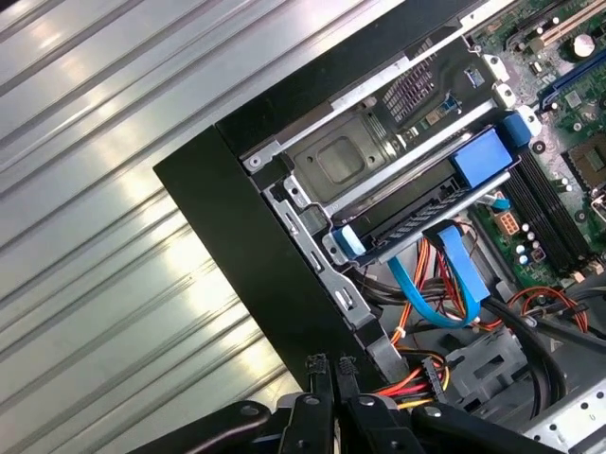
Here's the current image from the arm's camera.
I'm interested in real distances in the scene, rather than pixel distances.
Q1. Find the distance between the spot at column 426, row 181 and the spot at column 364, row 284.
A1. Approx. 109 mm.

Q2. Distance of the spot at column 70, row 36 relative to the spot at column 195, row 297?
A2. Approx. 267 mm.

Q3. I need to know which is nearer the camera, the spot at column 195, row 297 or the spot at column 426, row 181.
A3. The spot at column 426, row 181.

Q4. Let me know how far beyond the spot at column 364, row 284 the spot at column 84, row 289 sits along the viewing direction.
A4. Approx. 63 mm.

